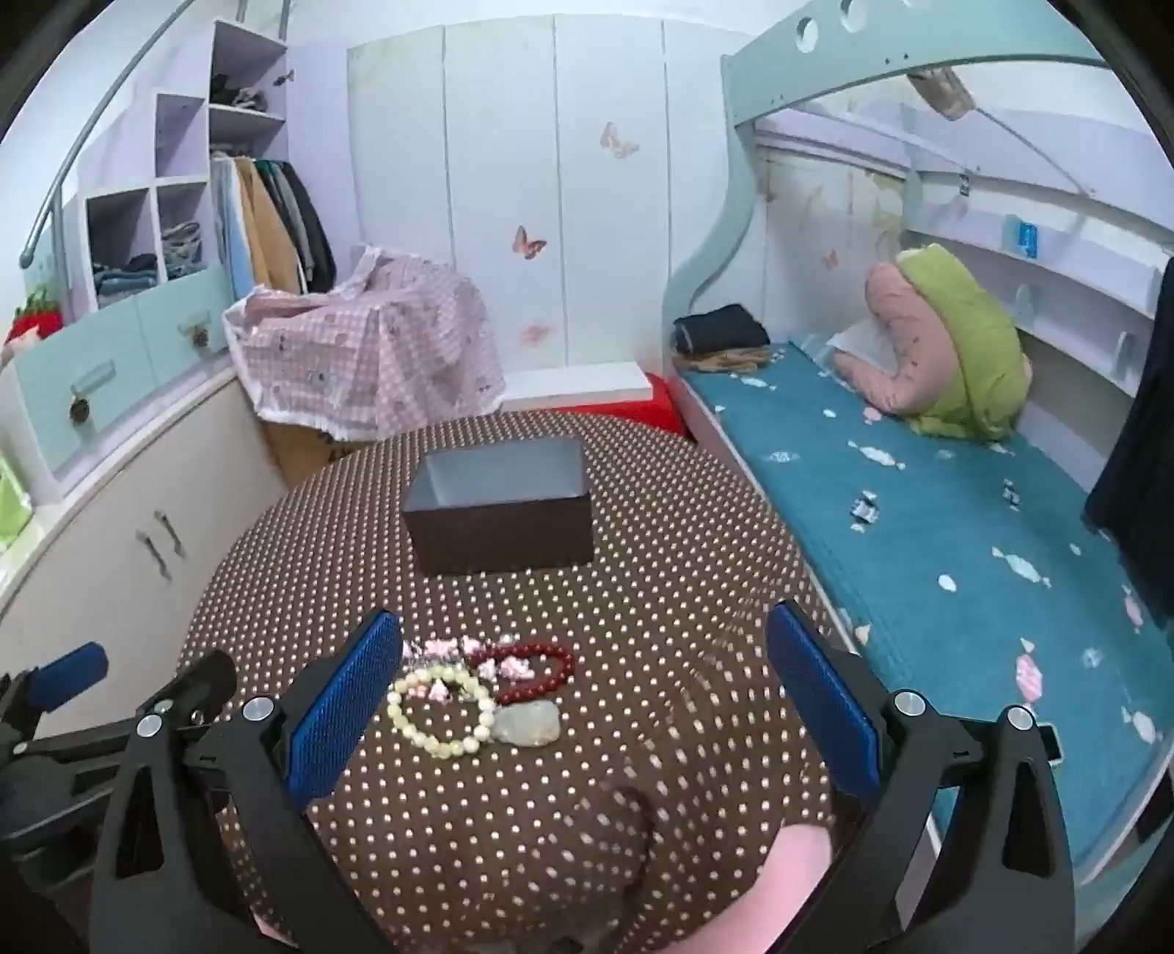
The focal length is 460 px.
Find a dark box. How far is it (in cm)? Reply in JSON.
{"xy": [499, 525], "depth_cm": 33.1}
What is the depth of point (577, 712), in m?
0.248
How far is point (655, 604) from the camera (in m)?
0.318
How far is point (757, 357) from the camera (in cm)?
145.8
